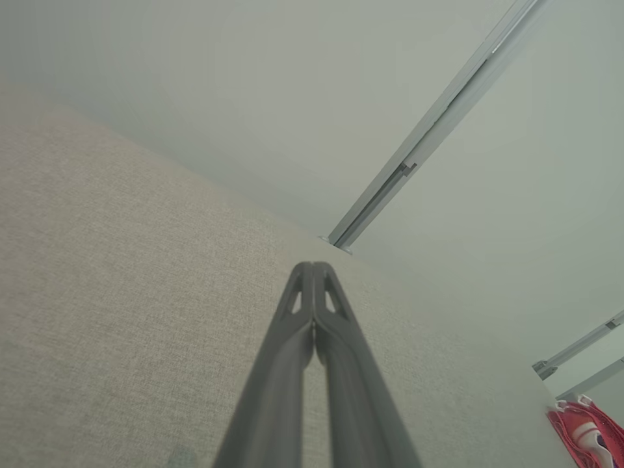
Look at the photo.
Query: How far away does the point at <54, 428> sit from the point where this was shot? Give it in cm.
Result: 13.3 centimetres
Query: Do you think the point at <264, 312> or the point at <142, 278> is closer to the camera?
Result: the point at <142, 278>
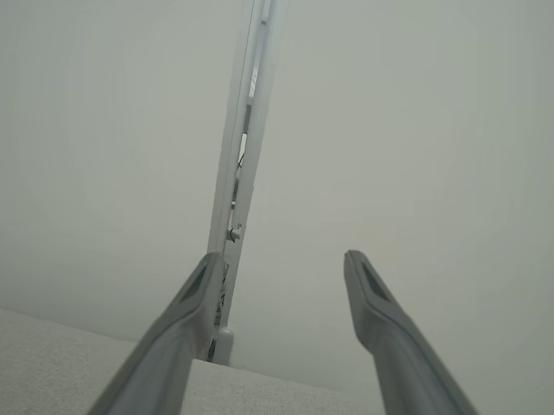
Query: How far away does the point at <175, 14> sit from the point where this was shot? Give it in cm.
Result: 61.0 centimetres
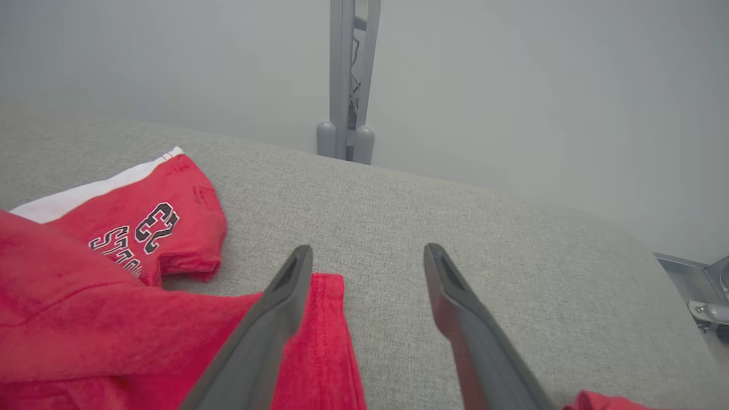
Query: How far away does the point at <675, 221> sit from the point where this was shot? Give it in cm.
Result: 57.3 centimetres
